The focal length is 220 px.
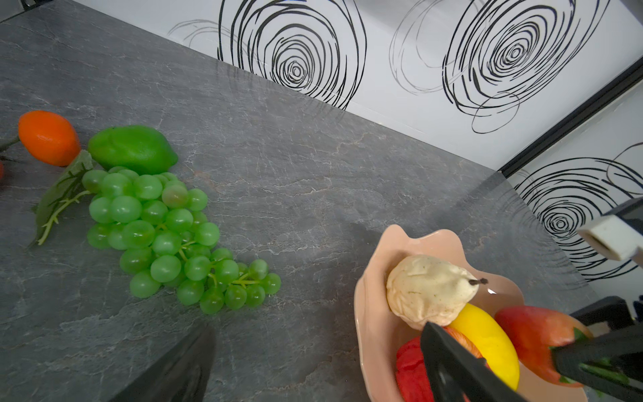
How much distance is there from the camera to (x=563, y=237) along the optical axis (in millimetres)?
623

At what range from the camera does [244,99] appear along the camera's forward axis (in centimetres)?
39.3

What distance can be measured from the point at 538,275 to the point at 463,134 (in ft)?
1.278

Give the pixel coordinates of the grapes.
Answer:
(167,236)

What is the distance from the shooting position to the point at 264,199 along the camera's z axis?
0.286 meters

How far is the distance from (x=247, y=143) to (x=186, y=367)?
0.978 feet

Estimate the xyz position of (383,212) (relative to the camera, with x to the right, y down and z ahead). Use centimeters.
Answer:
(10.6, 1.2, 37.0)

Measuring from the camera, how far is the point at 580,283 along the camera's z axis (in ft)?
1.670

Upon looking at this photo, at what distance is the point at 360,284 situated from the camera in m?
0.192

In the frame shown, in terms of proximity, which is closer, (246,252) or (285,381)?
(285,381)

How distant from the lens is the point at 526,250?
1.636ft

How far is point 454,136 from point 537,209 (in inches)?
13.24

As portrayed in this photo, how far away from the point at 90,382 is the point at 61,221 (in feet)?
0.404

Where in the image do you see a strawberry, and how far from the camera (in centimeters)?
(536, 334), 21.1 centimeters

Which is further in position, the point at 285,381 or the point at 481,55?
the point at 481,55

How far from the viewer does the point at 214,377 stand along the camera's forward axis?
0.556 ft

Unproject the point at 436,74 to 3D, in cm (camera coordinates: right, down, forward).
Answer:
(28.2, -29.2, 54.1)

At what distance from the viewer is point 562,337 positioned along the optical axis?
0.642 feet

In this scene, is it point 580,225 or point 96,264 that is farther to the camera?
point 580,225

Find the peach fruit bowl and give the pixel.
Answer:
[372,313]
